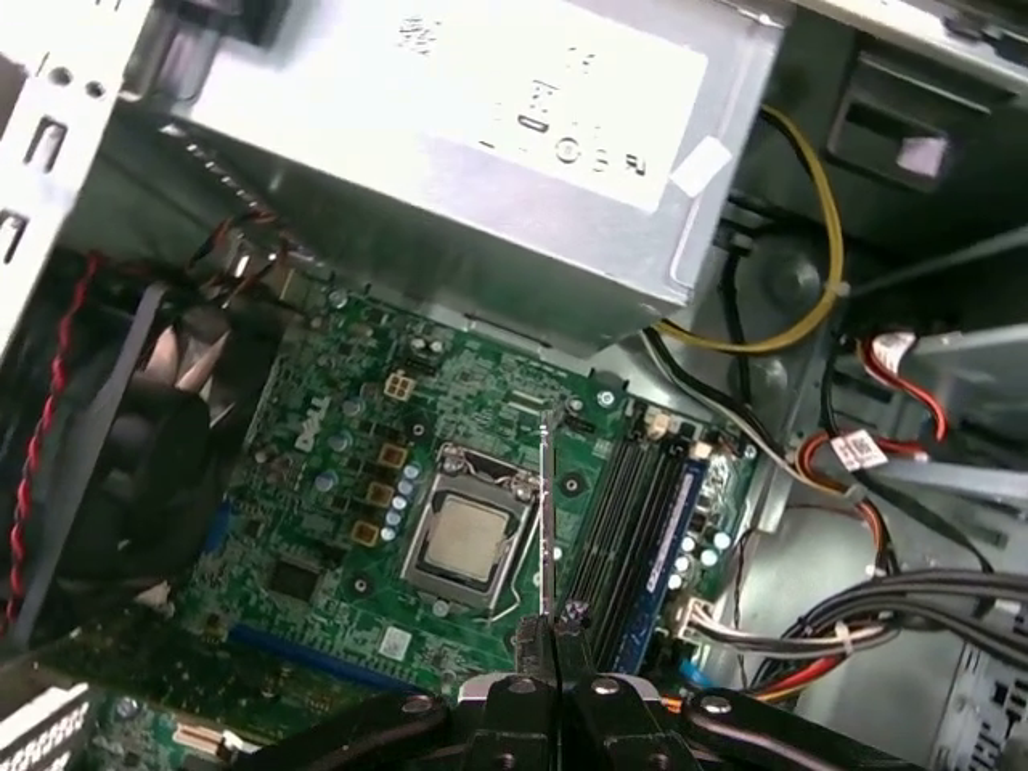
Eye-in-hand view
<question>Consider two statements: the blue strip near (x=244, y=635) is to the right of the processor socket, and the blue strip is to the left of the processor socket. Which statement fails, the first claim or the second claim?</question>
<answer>the first claim</answer>
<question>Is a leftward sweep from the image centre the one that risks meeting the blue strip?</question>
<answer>yes</answer>
